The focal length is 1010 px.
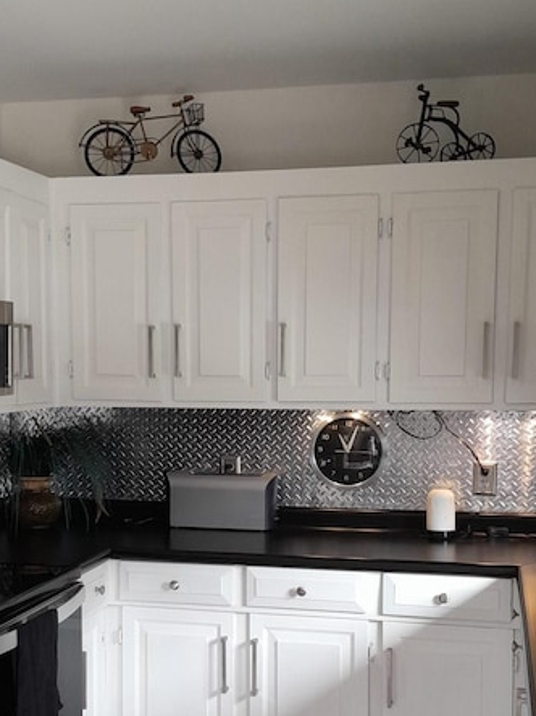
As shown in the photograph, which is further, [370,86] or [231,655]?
[370,86]

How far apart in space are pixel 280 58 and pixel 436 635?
1.94 meters

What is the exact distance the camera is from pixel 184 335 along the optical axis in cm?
360

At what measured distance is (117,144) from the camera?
3.92m

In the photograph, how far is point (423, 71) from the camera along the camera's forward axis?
3633 mm

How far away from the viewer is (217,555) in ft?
10.4

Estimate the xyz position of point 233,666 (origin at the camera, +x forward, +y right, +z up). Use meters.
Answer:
(3.18, -0.11, -1.00)

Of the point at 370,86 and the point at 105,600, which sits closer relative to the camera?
the point at 105,600

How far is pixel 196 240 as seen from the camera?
11.8 feet

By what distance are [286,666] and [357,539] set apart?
52cm

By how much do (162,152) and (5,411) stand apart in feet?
3.99

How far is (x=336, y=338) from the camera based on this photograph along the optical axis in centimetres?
348

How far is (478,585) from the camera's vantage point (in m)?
3.01

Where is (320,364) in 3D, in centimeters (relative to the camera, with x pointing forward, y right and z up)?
(350, 18, -3)

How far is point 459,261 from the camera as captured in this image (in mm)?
3407

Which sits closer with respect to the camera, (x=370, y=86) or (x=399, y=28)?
(x=399, y=28)

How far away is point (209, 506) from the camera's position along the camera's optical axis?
3580 mm

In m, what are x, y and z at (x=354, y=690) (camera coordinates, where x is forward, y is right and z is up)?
(3.10, 0.28, -1.05)

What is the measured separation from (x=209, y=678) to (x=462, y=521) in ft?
3.58

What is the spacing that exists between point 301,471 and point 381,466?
306mm

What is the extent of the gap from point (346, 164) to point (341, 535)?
136cm
